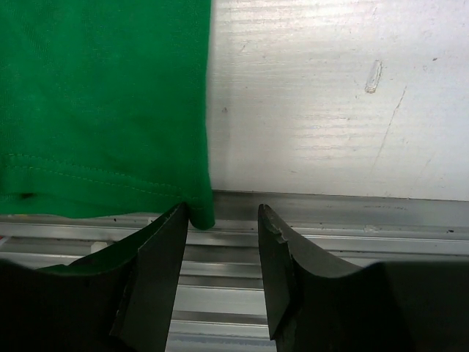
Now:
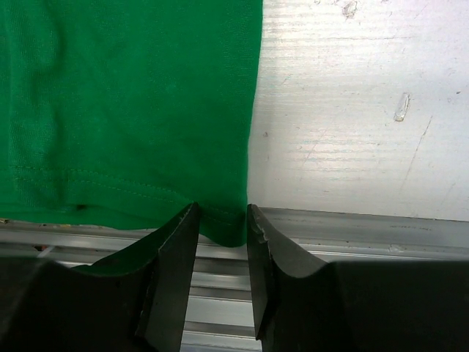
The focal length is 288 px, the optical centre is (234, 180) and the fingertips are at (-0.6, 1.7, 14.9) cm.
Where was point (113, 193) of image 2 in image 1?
[63, 180]
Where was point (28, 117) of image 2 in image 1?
out of view
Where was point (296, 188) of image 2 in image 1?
[261, 169]
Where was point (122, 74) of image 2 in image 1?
[55, 43]
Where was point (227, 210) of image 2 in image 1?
[190, 193]
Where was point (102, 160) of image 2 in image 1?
[46, 143]
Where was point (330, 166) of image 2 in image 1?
[297, 143]
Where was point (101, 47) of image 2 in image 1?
[27, 10]
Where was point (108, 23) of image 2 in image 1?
out of view
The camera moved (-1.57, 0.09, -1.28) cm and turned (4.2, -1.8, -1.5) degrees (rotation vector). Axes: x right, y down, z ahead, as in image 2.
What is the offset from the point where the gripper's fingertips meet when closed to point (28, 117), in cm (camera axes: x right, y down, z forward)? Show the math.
Same point in image 1: out of view, so can't triangulate
Estimated depth: about 13.9 cm
Right of the camera: about -10.1 cm
Down from the camera: about -3.1 cm
Offset = (right, down, depth) - fingertips = (-10.1, -3.1, 13.9) - (-0.6, 1.7, 14.9) = (-9.5, -4.8, -1.0) cm
If I closed now, would that point be between the fingertips? no
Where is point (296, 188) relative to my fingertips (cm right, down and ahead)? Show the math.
Same point in image 1: (261, 169)
Lens distortion: small
Without the rotation = (261, 169) rotated by (-4.2, 1.8, 1.5) degrees = (270, 191)
Shift in x = 270 - 296 = -26 px
Pixels from centre = 270 - 234 = 36 px
Depth = (focal length * move right - pixels from centre * move ahead) / shift = (288 * (-1.57) - 36 * (-1.28)) / (-26) = (-452.16 - (-46.08)) / (-26) = -406.08 / (-26) = 15.6 cm
Right of the camera = (x - centre x) * depth / focal length = (296 - 234) * 15.6 / 288 = 3.4 cm
Down from the camera = (y - centre y) * depth / focal length = (188 - 180) * 15.6 / 288 = 0.4 cm
Offset = (right, down, depth) - fingertips = (3.4, 0.4, 15.6) - (-0.6, 1.7, 14.9) = (4.0, -1.3, 0.7) cm
If I closed now, would that point be between the fingertips? maybe
